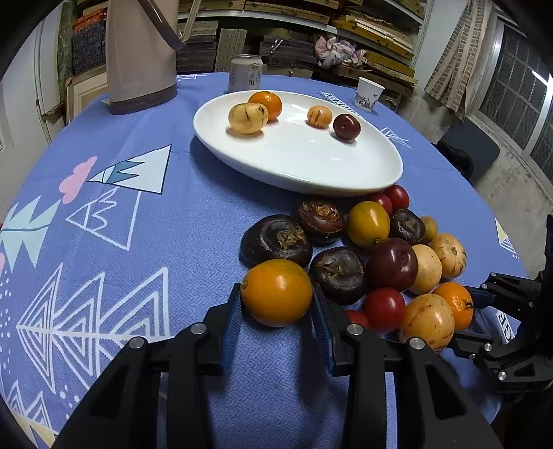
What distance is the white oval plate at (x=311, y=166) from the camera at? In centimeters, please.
21.7 centimeters

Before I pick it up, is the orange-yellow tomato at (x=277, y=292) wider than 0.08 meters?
no

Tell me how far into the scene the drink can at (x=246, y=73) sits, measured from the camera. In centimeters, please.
31.3 centimeters

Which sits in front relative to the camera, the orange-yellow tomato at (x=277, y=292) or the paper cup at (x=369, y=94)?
the orange-yellow tomato

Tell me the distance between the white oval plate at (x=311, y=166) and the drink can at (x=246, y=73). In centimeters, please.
26.9 centimeters

